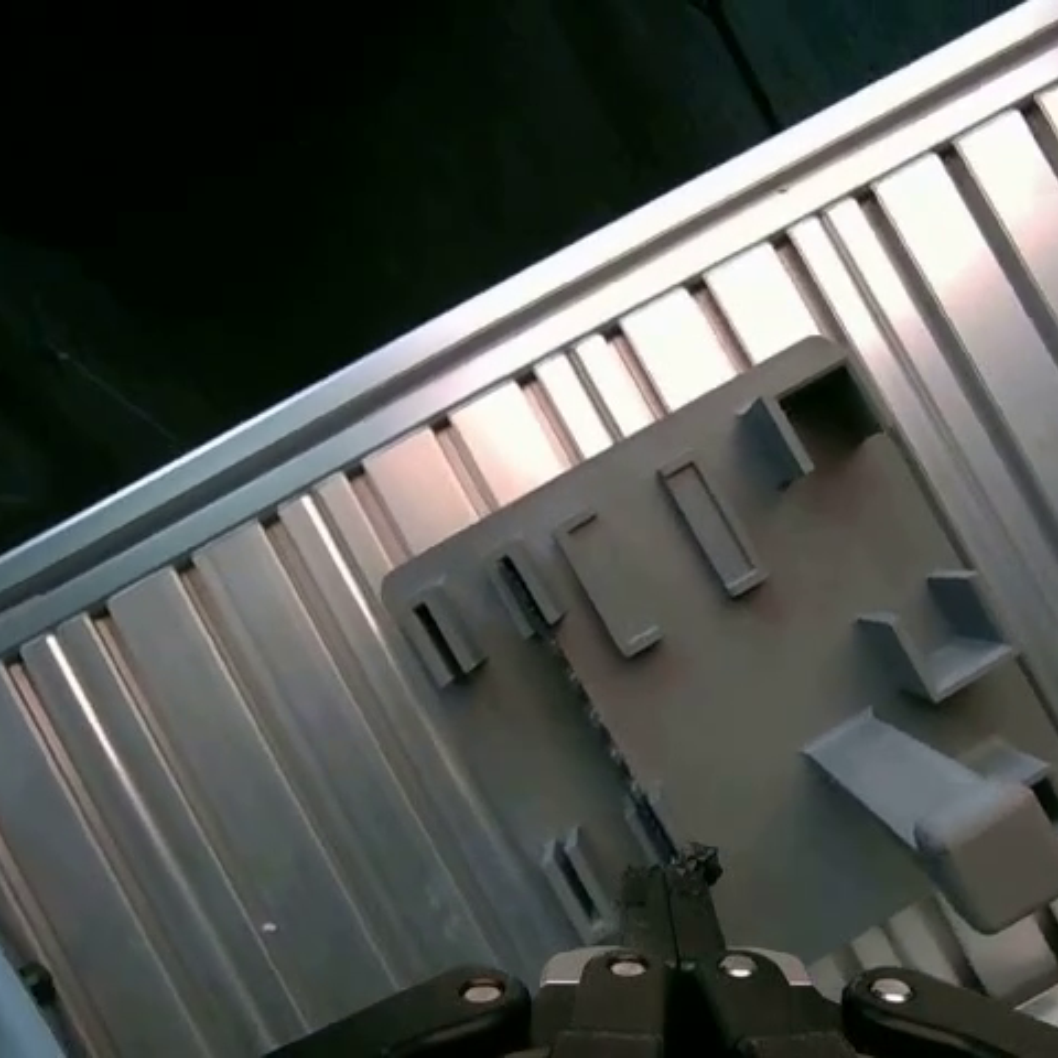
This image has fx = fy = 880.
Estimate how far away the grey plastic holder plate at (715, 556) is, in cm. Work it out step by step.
Physical size ≈ 21.6 cm
Edge pixels: (598, 457), (863, 928)
Apparent size = √((863 - 598)² + (928 - 457)²) = 540 px
Depth = focal length · physical size / apparent size = 880 · 21.6 / 540 = 35.2 cm
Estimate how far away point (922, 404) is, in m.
0.357
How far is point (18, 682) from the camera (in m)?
0.355
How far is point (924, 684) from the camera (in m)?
0.309
